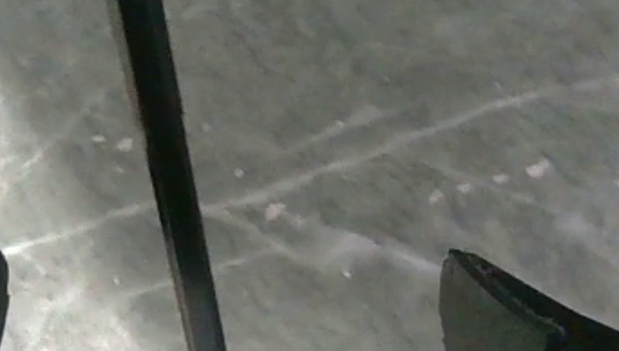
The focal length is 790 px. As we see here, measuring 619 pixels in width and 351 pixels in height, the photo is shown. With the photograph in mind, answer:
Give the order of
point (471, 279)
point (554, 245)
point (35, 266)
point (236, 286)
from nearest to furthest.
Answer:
1. point (471, 279)
2. point (554, 245)
3. point (236, 286)
4. point (35, 266)

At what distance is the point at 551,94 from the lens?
239mm

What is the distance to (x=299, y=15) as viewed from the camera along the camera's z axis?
277 mm

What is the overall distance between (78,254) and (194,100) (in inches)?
2.76

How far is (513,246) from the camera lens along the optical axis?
0.755 feet

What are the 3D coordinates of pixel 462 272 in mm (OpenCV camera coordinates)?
(26, 16, 135)

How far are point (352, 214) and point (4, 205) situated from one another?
14.2cm

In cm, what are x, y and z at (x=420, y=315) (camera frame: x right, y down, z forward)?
(3.2, 4.1, 23.3)

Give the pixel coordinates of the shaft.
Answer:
(167, 194)

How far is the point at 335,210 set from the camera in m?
0.25

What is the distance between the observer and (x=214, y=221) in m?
0.27

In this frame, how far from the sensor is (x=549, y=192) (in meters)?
0.23

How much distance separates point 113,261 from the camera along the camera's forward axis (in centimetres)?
27.5

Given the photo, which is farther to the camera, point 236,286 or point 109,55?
point 109,55

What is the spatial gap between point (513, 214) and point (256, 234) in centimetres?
8.1

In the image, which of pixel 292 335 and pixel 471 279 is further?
pixel 292 335

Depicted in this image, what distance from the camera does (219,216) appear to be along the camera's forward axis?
0.872ft
